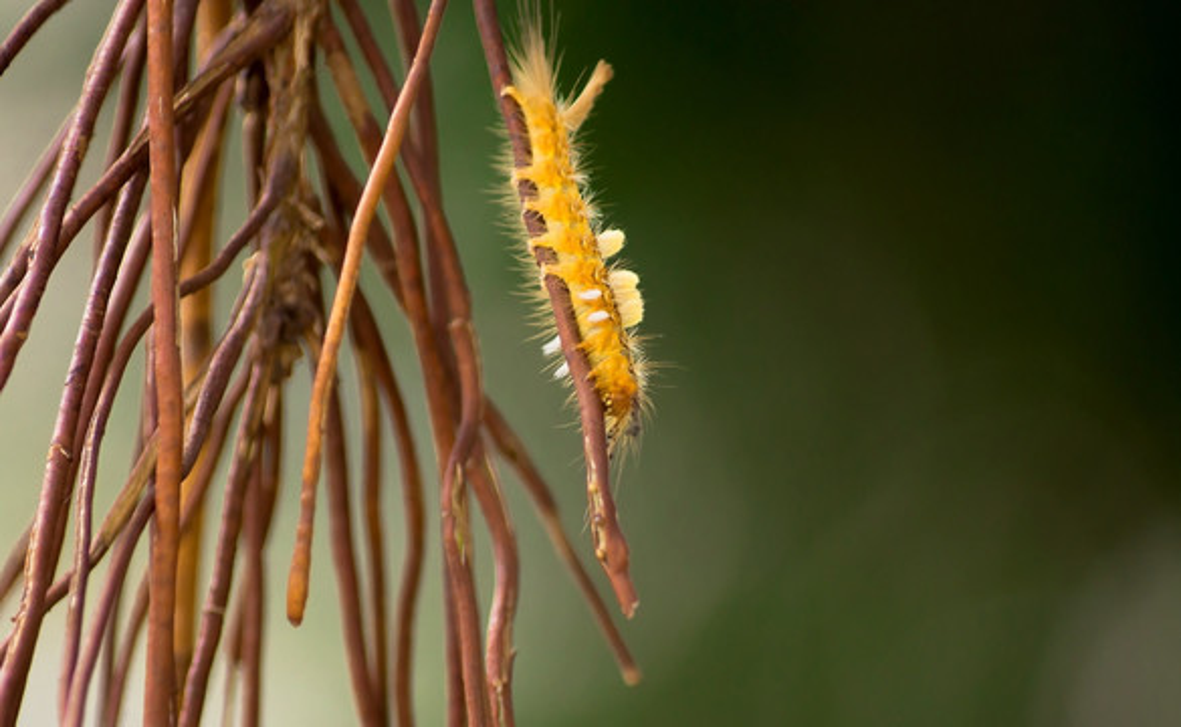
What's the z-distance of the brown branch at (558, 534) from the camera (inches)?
Close to 5.8 inches.
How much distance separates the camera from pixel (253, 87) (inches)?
That's 5.2 inches.
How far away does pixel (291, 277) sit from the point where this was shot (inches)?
Approximately 5.2 inches.
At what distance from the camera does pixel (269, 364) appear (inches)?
Close to 5.1 inches.
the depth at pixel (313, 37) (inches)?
The depth is 5.1 inches.
